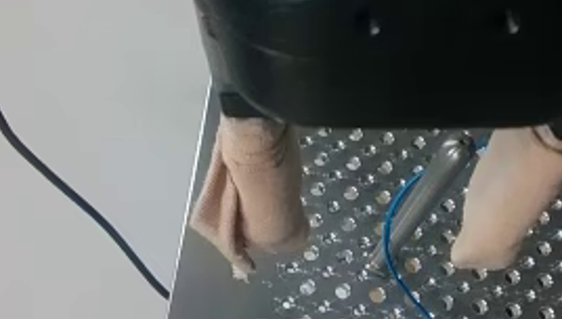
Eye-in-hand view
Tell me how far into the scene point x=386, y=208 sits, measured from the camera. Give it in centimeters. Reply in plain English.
The distance between the lens and point x=386, y=208 is 37.6 cm.
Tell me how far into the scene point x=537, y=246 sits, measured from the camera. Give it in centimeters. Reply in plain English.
The distance between the lens and point x=537, y=246 is 37.2 cm.
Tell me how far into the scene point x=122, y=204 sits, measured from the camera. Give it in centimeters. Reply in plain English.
The distance between the lens and point x=122, y=204 is 37.7 cm.
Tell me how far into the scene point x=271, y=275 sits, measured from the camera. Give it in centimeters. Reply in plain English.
The distance between the lens and point x=271, y=275 is 35.7 cm.
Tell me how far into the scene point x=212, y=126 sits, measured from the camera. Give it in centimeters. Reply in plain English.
The distance between the lens and point x=212, y=126 is 39.5 cm.
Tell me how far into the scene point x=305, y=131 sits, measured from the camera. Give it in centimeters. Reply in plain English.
The distance between the lens and point x=305, y=131 is 39.5 cm.
